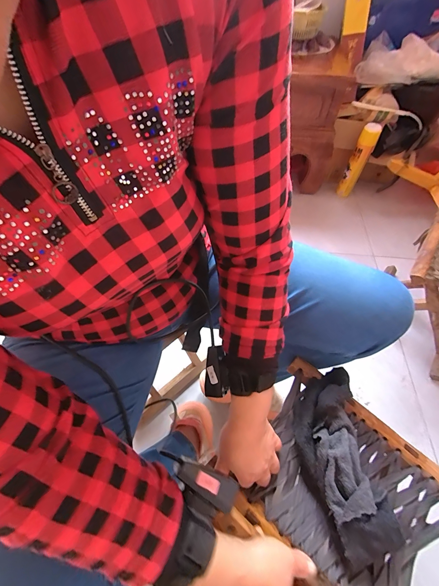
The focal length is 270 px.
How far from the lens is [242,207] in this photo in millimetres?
238

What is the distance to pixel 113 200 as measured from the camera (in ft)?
0.600

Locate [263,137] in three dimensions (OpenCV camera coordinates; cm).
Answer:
(3.4, -11.9, 20.5)

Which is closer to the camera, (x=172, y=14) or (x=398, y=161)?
(x=172, y=14)

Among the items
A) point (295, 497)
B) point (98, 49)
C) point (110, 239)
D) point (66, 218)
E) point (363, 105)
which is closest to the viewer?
point (98, 49)

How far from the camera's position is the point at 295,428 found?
407mm

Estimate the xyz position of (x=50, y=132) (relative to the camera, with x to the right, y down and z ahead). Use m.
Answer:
(-0.090, -0.085, 0.142)

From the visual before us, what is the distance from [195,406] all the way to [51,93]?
2.113 ft

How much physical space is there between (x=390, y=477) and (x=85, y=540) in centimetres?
40.9

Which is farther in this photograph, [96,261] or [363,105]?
[363,105]

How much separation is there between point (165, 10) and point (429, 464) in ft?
1.863

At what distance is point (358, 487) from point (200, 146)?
44.4 cm

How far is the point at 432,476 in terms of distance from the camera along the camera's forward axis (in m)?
0.378

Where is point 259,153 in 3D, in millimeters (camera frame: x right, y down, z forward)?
(31, -110, 210)

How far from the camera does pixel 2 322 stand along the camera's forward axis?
195mm

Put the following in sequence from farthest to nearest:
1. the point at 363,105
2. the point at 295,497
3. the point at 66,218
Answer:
the point at 363,105 → the point at 295,497 → the point at 66,218

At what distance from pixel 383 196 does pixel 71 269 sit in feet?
4.788

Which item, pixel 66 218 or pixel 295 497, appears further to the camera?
pixel 295 497

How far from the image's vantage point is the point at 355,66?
1122mm

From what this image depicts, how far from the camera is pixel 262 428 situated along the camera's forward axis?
347mm

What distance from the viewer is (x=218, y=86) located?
17.6 centimetres

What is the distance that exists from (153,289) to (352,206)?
120.5 cm

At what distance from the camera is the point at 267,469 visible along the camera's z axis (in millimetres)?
365
